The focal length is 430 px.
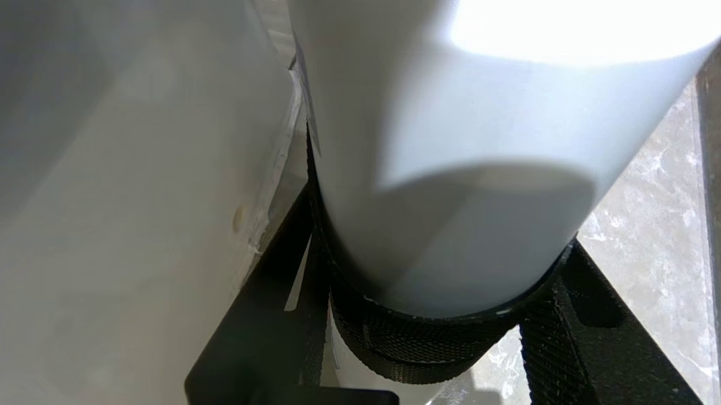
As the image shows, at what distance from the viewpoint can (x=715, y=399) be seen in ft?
0.861

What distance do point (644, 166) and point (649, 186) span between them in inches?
0.67

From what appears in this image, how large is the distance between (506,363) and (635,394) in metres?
0.218

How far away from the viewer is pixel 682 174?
33.1cm

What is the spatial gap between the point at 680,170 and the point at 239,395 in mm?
385

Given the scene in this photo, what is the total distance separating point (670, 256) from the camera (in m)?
0.302

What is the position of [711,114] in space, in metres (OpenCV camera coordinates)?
(0.285, -0.072, 0.339)

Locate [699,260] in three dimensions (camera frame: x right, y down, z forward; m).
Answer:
(0.246, 0.042, 0.302)

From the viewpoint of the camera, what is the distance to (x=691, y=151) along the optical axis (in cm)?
33.9

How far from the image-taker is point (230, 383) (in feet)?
0.223

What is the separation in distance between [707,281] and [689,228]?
0.133ft

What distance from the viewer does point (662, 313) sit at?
0.284 meters

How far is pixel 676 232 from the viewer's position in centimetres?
31.0

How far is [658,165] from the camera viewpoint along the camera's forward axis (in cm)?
33.4

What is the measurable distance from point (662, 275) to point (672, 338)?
0.044 metres

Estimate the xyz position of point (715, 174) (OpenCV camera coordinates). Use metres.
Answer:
(0.272, -0.022, 0.319)

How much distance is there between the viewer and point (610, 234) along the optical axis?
30.7 centimetres
